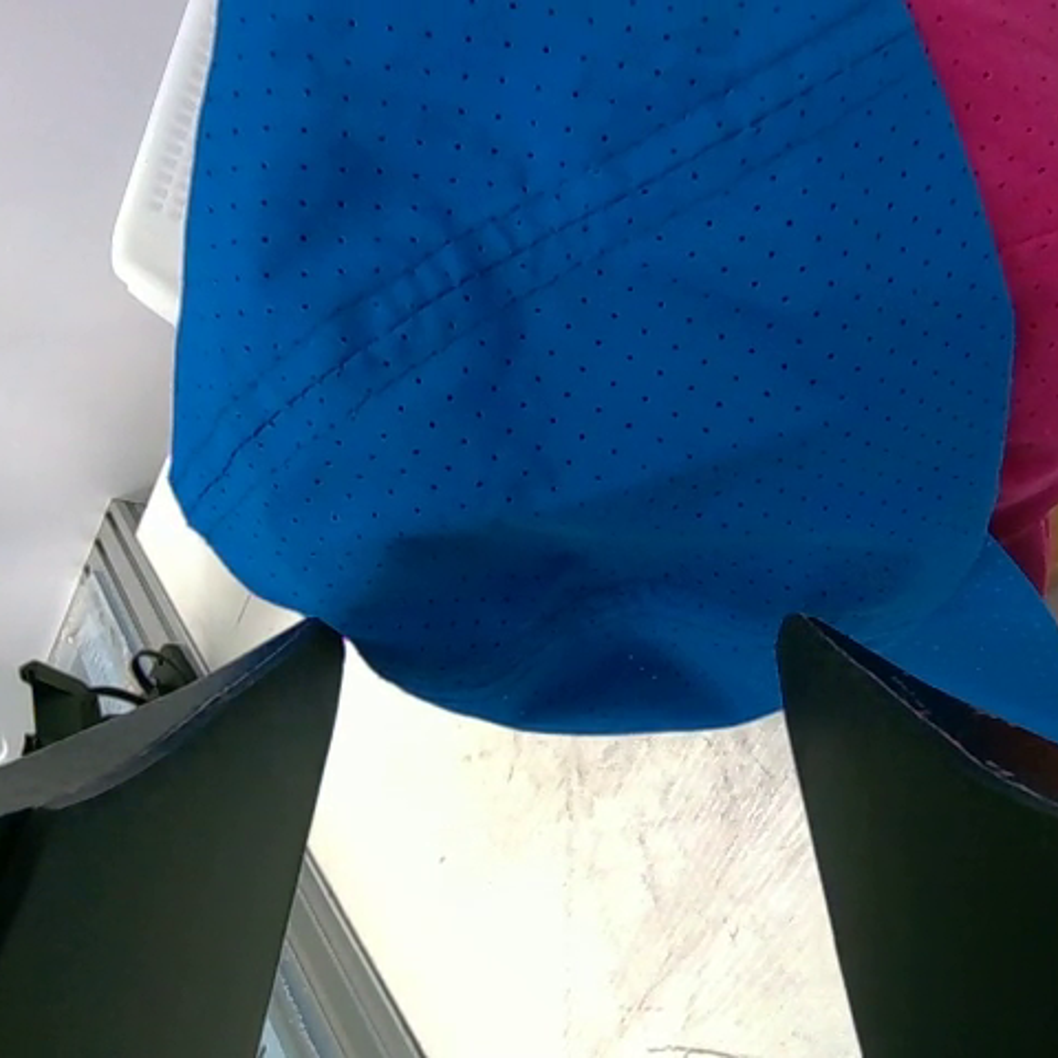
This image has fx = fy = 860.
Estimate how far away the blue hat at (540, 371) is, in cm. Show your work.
Physical size ~ 12.2 cm
Endpoints: (177, 371), (1010, 371)
Apparent size = 1010 - 177 = 833 px
Depth = focal length * physical size / apparent size = 860 * 12.2 / 833 = 12.6 cm
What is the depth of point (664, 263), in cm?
11.3
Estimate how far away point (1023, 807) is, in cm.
7.1
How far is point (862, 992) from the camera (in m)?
0.110
